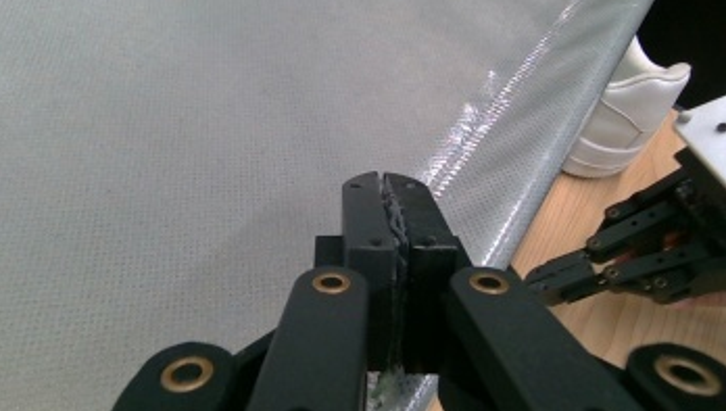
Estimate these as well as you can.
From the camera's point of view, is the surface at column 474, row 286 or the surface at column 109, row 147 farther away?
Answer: The surface at column 109, row 147.
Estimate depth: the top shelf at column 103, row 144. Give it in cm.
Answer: Approx. 14.1 cm.
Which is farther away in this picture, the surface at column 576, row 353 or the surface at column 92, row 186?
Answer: The surface at column 92, row 186.
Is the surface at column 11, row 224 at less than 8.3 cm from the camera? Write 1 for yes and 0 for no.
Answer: 0
